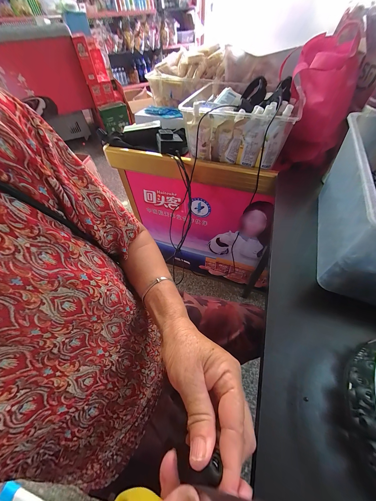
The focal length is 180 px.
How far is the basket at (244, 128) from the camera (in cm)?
54.8
